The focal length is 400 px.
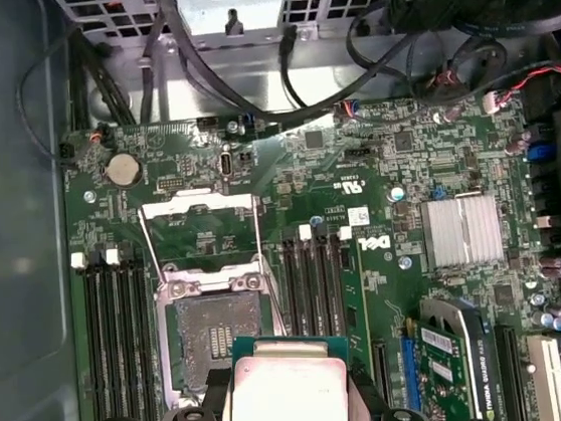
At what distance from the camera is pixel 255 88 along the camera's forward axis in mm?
278

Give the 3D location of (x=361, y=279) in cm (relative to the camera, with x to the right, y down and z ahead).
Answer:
(4.4, 3.8, 22.1)

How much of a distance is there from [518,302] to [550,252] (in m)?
0.039

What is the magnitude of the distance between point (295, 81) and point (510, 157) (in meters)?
0.152

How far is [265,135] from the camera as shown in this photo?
0.853ft

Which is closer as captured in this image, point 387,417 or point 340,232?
point 387,417

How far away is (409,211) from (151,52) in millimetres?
205

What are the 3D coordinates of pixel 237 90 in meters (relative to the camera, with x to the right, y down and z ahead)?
(-0.030, -0.083, 0.277)

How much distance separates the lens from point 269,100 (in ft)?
0.908

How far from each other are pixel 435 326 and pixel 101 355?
0.644ft

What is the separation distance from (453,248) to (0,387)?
0.252m

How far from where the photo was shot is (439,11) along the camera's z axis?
0.206 meters

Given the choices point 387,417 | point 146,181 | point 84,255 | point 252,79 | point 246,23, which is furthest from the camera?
point 252,79

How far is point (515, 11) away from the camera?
8.21 inches

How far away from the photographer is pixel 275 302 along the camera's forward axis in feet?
0.806

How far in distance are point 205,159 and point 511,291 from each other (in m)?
0.213

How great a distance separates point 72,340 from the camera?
0.238 meters

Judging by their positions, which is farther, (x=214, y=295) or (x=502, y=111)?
(x=502, y=111)

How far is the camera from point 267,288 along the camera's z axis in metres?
0.246

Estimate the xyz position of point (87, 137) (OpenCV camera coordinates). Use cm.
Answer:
(-12.4, -4.7, 25.2)

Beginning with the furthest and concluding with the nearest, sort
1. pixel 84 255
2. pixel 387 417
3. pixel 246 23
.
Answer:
pixel 84 255 → pixel 246 23 → pixel 387 417

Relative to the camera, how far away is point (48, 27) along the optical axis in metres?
0.252

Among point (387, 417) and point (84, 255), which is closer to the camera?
point (387, 417)
